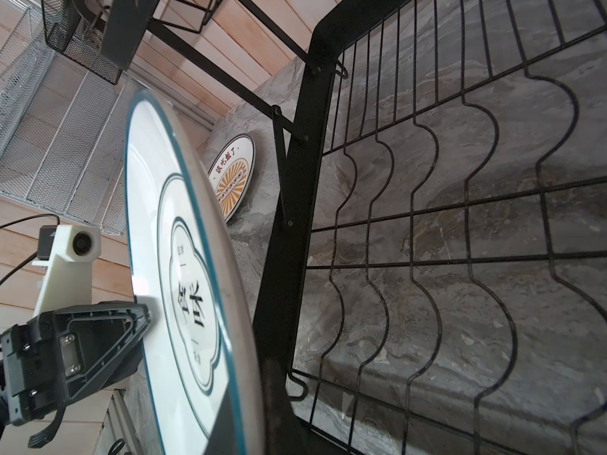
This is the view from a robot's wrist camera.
The camera sees point 434,278 at a depth of 22.7 cm.
From where the picture was taken, point 129,399 is about 53.6 cm away.
Between point 23,213 and point 380,212, the one more in the foreground is point 380,212.
Point 383,103 is farther from the camera than point 178,253 by 17.8 cm.
